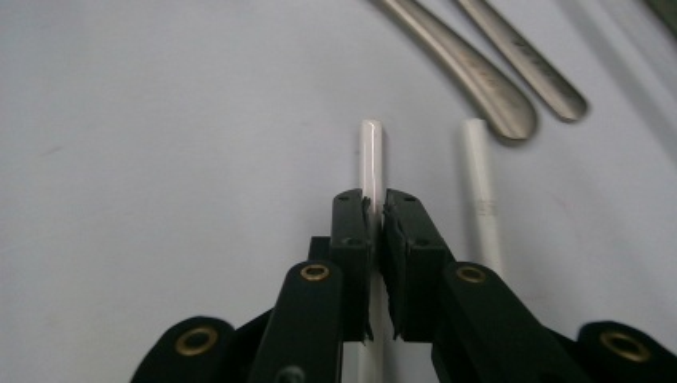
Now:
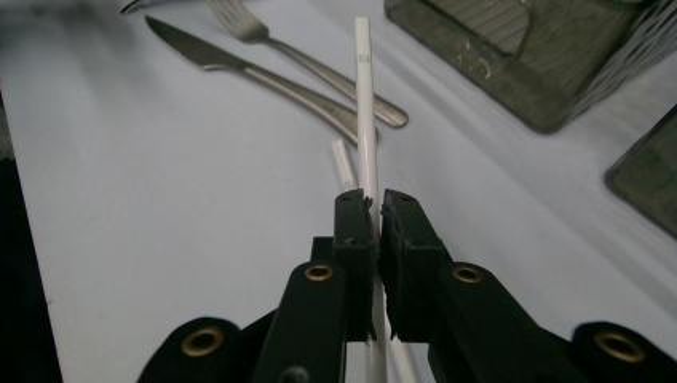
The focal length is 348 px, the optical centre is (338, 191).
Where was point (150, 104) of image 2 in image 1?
out of view
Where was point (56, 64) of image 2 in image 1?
out of view
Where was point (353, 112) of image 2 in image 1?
[504, 77]
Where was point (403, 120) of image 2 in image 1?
[577, 111]
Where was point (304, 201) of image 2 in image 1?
hidden
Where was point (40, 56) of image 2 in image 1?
out of view
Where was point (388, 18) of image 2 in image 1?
out of view
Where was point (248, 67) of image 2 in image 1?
out of view
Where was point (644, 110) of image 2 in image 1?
out of view
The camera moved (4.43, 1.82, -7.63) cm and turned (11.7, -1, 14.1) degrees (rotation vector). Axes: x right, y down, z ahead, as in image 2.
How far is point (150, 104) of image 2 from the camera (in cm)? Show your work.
In image 1: out of view, so can't triangulate
Depth by eye ≈ 23.8 cm
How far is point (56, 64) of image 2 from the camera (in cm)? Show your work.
In image 1: out of view, so can't triangulate
Depth by eye ≈ 27.1 cm
